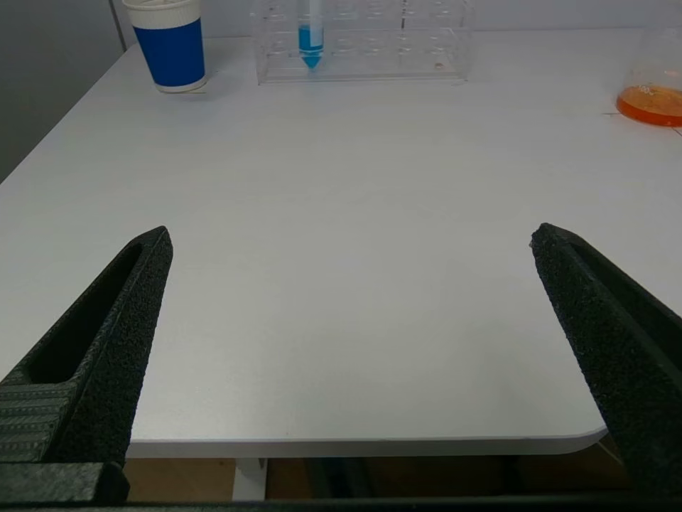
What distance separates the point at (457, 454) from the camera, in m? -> It's about 0.220 metres away.
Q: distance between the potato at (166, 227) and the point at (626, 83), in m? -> I can't answer that: there isn't a potato in the photo.
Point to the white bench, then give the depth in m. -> (326, 249), 0.311 metres
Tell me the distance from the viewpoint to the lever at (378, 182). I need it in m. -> I don't see the lever anywhere in the frame.
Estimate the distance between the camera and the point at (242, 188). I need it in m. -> The depth is 0.365 metres.
